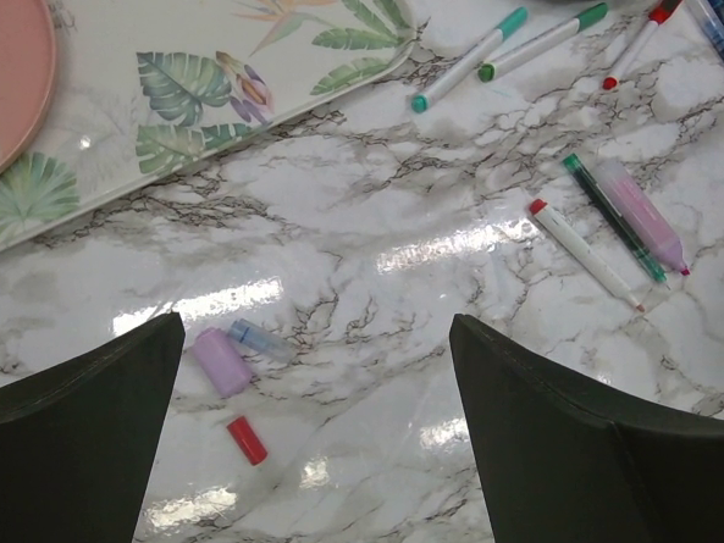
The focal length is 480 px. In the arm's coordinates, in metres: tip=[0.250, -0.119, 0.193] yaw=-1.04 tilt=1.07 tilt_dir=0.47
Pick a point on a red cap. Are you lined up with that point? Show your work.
Red cap: pixel (246, 438)
Spot straight below the gripper: (301, 343)
Offset right in the picture ≈ -0.035 m
Offset up in the picture ≈ -0.060 m
Picture right, in the arm's axes = (cos(yaw), sin(yaw)) = (cos(-1.04), sin(-1.04)) = (0.506, -0.862)
Picture up, in the arm's axes = (-sin(yaw), cos(yaw)) = (0.862, 0.506)
Move = offset right * picture right + offset up * picture up = -0.035 * (0.506, -0.862) + (-0.060) * (0.862, 0.506) = (-0.069, 0.000) m
Target = tip + move = (0.250, -0.119) + (-0.069, 0.000) = (0.181, -0.119) m
Distance to move = sqrt((-0.069)^2 + 0.000^2) = 0.069 m
Lined up (within 0.02 m)? 0.069 >= 0.02, so no
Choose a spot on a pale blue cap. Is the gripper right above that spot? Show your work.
Pale blue cap: pixel (258, 337)
Spot straight below the gripper: (301, 343)
Offset right in the picture ≈ -0.028 m
Offset up in the picture ≈ 0.004 m
Picture right, in the arm's axes = (cos(yaw), sin(yaw)) = (cos(-1.04), sin(-1.04)) = (0.506, -0.862)
Picture up, in the arm's axes = (-sin(yaw), cos(yaw)) = (0.862, 0.506)
Move = offset right * picture right + offset up * picture up = -0.028 * (0.506, -0.862) + 0.004 * (0.862, 0.506) = (-0.011, 0.026) m
Target = tip + move = (0.250, -0.119) + (-0.011, 0.026) = (0.239, -0.093) m
Distance to move = sqrt((-0.011)^2 + 0.026^2) = 0.028 m
Lined up (within 0.02 m)? 0.028 >= 0.02, so no
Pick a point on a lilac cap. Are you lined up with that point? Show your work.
Lilac cap: pixel (222, 361)
Spot straight below the gripper: (301, 343)
Offset right in the picture ≈ -0.050 m
Offset up in the picture ≈ -0.011 m
Picture right, in the arm's axes = (cos(yaw), sin(yaw)) = (cos(-1.04), sin(-1.04)) = (0.506, -0.862)
Picture up, in the arm's axes = (-sin(yaw), cos(yaw)) = (0.862, 0.506)
Move = offset right * picture right + offset up * picture up = -0.050 * (0.506, -0.862) + (-0.011) * (0.862, 0.506) = (-0.035, 0.038) m
Target = tip + move = (0.250, -0.119) + (-0.035, 0.038) = (0.215, -0.081) m
Distance to move = sqrt((-0.035)^2 + 0.038^2) = 0.052 m
Lined up (within 0.02 m)? 0.052 >= 0.02, so no
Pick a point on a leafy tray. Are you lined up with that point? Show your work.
Leafy tray: pixel (127, 15)
Spot straight below the gripper: (301, 343)
Offset right in the picture ≈ -0.126 m
Offset up in the picture ≈ 0.232 m
Picture right, in the arm's axes = (cos(yaw), sin(yaw)) = (cos(-1.04), sin(-1.04)) = (0.506, -0.862)
Picture up, in the arm's axes = (-sin(yaw), cos(yaw)) = (0.862, 0.506)
Move = offset right * picture right + offset up * picture up = -0.126 * (0.506, -0.862) + 0.232 * (0.862, 0.506) = (0.136, 0.226) m
Target = tip + move = (0.250, -0.119) + (0.136, 0.226) = (0.386, 0.107) m
Distance to move = sqrt(0.136^2 + 0.226^2) = 0.264 m
Lined up (within 0.02 m)? 0.264 >= 0.02, so no
